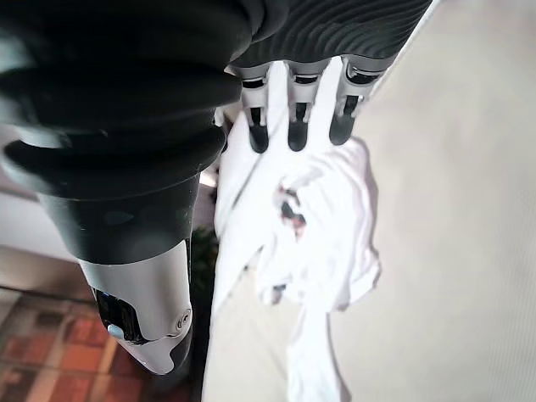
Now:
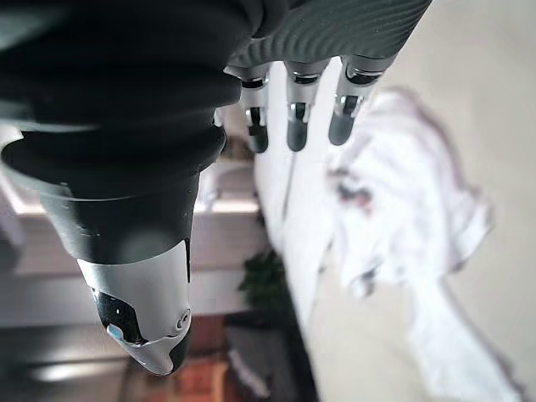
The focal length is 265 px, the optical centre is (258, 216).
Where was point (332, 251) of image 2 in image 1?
[260, 255]
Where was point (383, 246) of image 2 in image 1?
[298, 269]
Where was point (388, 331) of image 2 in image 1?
[276, 340]
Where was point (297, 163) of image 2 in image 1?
[260, 163]
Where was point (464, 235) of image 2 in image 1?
[356, 284]
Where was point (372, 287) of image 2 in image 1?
[278, 299]
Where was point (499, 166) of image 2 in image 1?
[400, 242]
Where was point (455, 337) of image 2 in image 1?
[321, 362]
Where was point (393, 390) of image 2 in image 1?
[261, 389]
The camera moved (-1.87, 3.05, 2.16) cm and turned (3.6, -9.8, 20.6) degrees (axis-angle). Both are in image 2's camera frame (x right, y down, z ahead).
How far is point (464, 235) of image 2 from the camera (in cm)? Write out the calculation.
Match in image 1: (356, 284)
Lens distortion: small
With the camera's turn undone = (356, 284) rotated by (-3.6, 9.8, -20.6) degrees = (436, 257)
Disparity in x = 436 - 464 = -28 px
Pixels from centre = 436 - 258 = 178 px
Depth = (focal length × move right - pixels from centre × move ahead) / disparity = (265 × (-1.87) - 178 × 2.16) / (-28) = (-495.55 - 384.48) / (-28) = -880.03 / (-28) = 31.4 cm
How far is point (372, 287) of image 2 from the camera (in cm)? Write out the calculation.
Match in image 1: (278, 299)
Lens distortion: small
With the camera's turn undone = (278, 299) rotated by (-3.6, 9.8, -20.6) degrees = (358, 299)
Disparity in x = 358 - 372 = -14 px
Pixels from centre = 358 - 258 = 100 px
Depth = (focal length × move right - pixels from centre × move ahead) / disparity = (265 × (-1.87) - 100 × 2.16) / (-14) = (-495.55 - 216) / (-14) = -711.55 / (-14) = 50.8 cm
